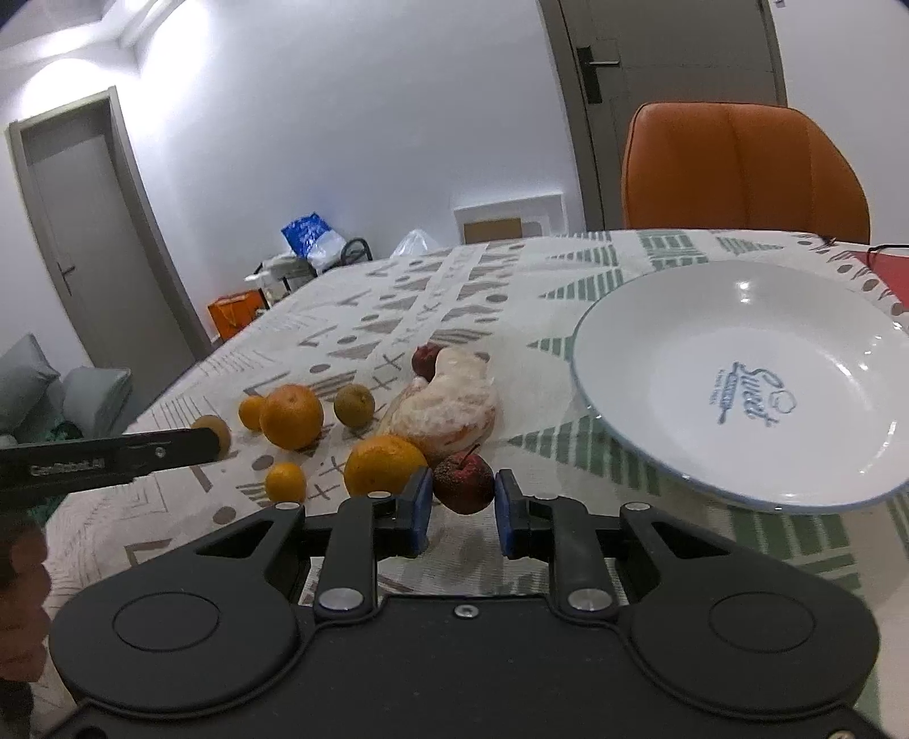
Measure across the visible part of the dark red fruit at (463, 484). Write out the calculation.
Actual size ~ 2.0 cm
Edges: (450, 456), (477, 511)
Size in pixels = sqrt((477 - 450)**2 + (511 - 456)**2) = 61 px
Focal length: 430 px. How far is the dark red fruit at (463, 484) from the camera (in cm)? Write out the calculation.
Depth = focal length * actual size / size in pixels = 430 * 2.0 / 61 = 14.1 cm
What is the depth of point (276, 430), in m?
0.244
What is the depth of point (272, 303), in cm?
211.6
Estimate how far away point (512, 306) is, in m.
0.341
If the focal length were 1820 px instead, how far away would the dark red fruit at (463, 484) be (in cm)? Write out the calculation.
Depth = focal length * actual size / size in pixels = 1820 * 2.0 / 61 = 59.7 cm
